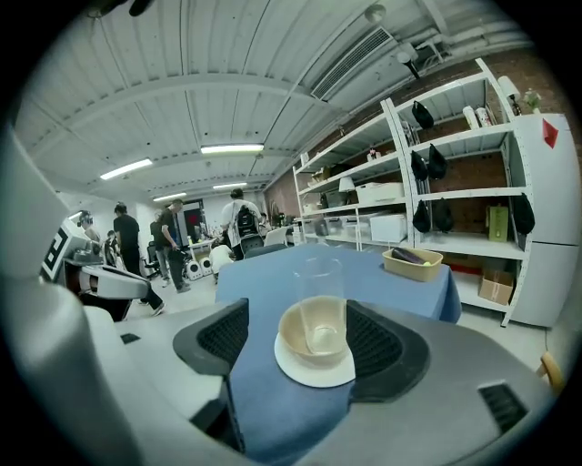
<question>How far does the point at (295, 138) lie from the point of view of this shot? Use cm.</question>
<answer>The camera is 291.2 centimetres from the point at (295, 138).</answer>
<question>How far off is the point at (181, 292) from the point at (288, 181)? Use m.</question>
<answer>roughly 4.045 metres</answer>
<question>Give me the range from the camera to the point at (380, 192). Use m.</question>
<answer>It's roughly 1.148 metres from the lens.</answer>
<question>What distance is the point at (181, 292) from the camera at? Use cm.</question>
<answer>It's 201.8 centimetres away.</answer>
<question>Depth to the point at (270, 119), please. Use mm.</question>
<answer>I'd estimate 2098 millimetres.</answer>
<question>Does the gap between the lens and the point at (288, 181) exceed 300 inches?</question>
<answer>no</answer>
